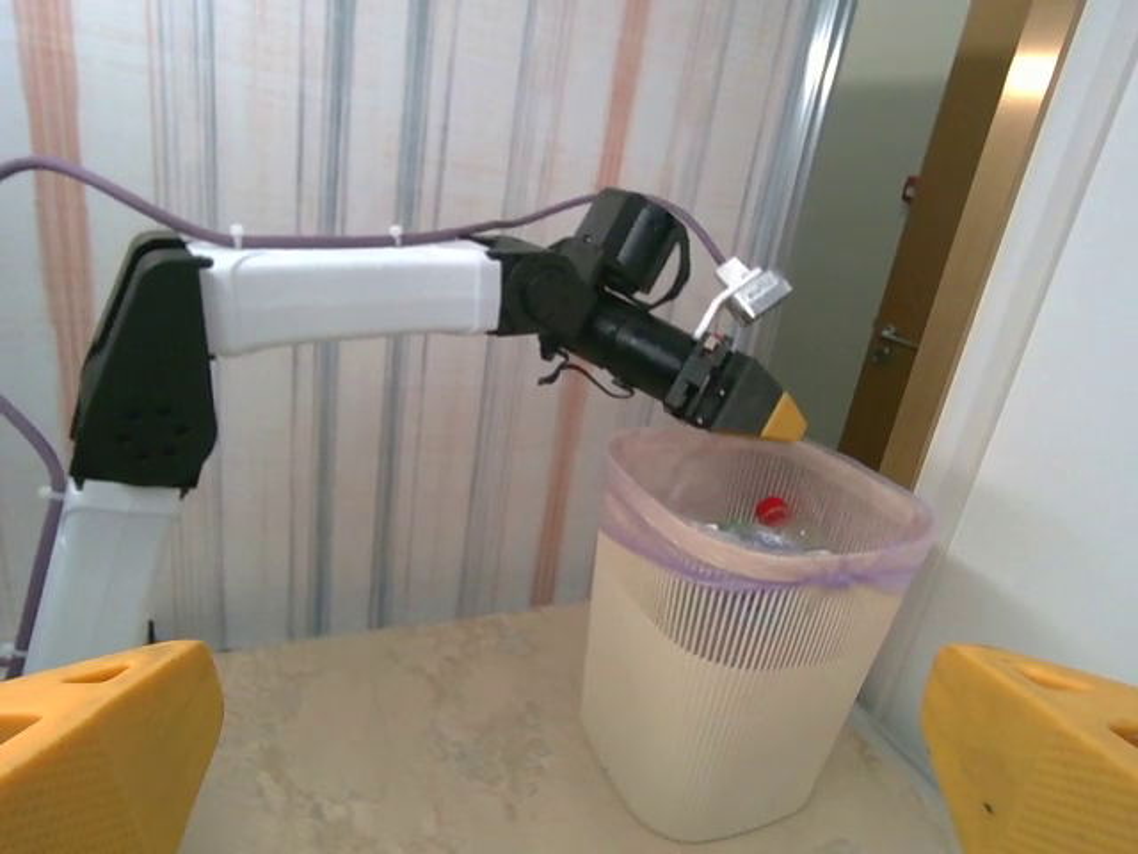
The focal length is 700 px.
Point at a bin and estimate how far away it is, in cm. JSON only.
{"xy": [729, 659], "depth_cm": 52.7}
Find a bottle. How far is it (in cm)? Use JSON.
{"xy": [772, 511], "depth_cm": 73.0}
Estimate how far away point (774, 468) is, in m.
0.74
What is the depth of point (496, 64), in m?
0.70
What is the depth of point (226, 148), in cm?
63.7
